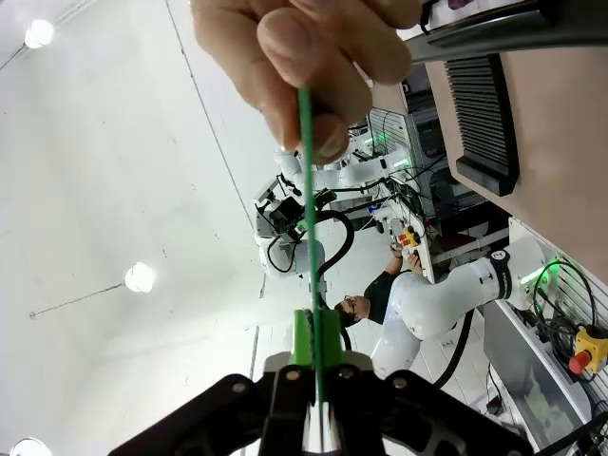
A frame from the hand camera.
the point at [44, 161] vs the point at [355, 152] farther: point at [44, 161]
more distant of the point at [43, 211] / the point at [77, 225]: point at [77, 225]
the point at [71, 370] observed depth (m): 3.66
